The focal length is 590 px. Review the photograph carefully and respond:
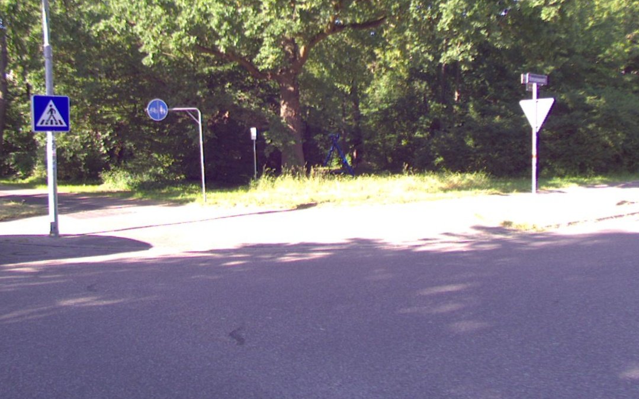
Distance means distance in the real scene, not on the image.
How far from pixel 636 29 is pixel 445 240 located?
34.4m

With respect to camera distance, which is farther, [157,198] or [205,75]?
[205,75]

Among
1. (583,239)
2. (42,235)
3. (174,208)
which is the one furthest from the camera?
(174,208)

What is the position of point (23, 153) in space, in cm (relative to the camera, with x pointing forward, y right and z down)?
(4008, -2087, -310)

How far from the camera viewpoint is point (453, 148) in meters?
29.6

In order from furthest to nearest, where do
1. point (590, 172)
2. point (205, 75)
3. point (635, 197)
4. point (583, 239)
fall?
1. point (590, 172)
2. point (205, 75)
3. point (635, 197)
4. point (583, 239)

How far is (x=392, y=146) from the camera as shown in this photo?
44.2m

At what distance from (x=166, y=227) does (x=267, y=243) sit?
3683 mm

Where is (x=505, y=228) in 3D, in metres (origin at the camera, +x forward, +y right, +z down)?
(12.94, 3.91, 0.59)

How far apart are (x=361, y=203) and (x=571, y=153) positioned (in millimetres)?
15302

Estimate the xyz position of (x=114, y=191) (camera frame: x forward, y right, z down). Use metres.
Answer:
(25.48, -9.04, -0.32)

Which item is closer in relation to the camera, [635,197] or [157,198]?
[635,197]

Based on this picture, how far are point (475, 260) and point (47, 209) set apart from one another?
14.4 m

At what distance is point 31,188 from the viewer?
2913cm

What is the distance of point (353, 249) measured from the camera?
1045 cm

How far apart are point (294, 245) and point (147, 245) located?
2855 mm

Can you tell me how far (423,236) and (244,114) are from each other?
15.0 metres

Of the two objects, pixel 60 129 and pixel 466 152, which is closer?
pixel 60 129

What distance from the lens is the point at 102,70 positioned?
2300 centimetres

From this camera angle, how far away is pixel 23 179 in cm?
3880

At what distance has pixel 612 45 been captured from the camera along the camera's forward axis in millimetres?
31872

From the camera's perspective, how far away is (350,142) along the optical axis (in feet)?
192

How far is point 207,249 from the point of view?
10708 millimetres
